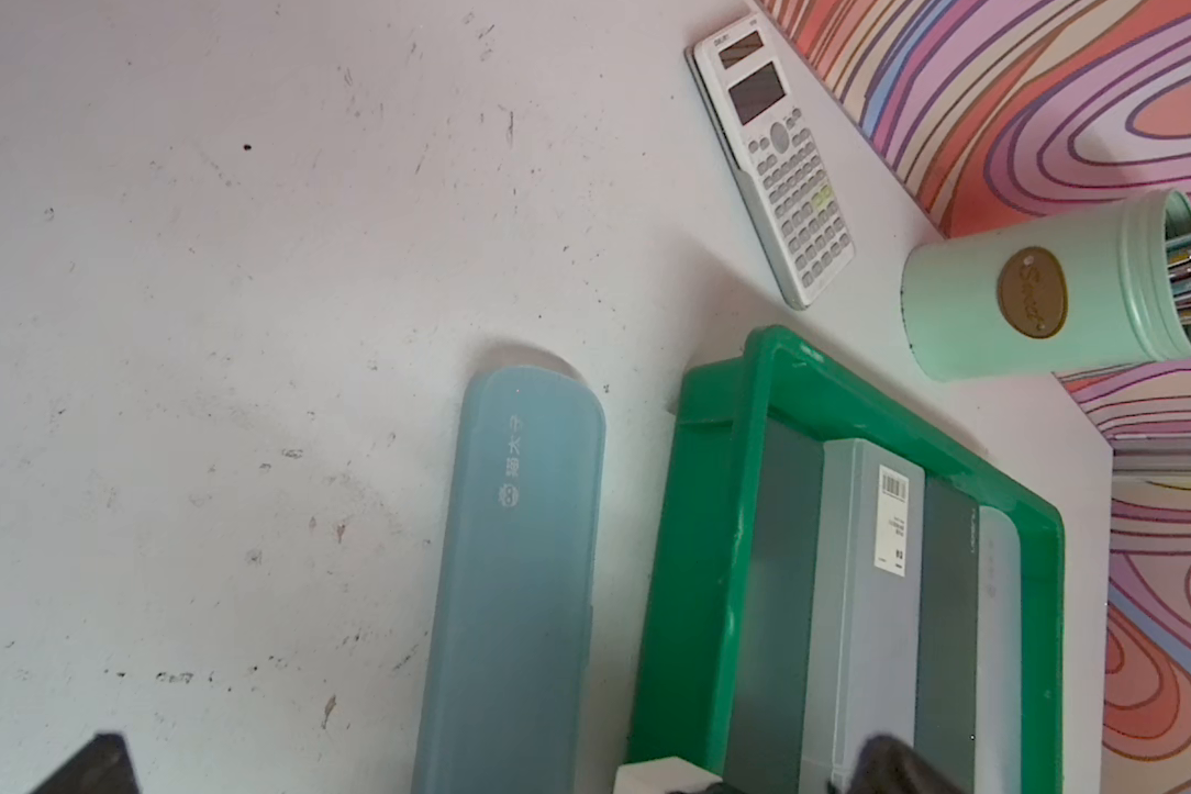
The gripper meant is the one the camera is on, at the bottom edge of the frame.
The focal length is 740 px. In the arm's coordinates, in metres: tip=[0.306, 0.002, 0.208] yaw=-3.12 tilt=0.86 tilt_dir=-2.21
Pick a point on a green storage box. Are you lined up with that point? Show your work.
Green storage box: at (722, 474)
Going straight down, the gripper lands at: (160, 605)
Offset right in the image ≈ 0.245 m
Offset up in the image ≈ 0.044 m
Image right, in the arm's axes = (cos(yaw), sin(yaw)) = (cos(-3.12), sin(-3.12)) = (-1.000, -0.022)
Image up, in the arm's axes = (-sin(yaw), cos(yaw)) = (0.022, -1.000)
Move = offset right × image right + offset up × image up = 0.245 × (-1.000, -0.022) + 0.044 × (0.022, -1.000) = (-0.244, -0.049) m
Target = tip + move = (0.306, 0.002) + (-0.244, -0.049) = (0.062, -0.047) m
Distance to move = √((-0.244)² + (-0.049)²) = 0.249 m
Lined up (within 0.02 m)? 0.249 ≥ 0.02, so no
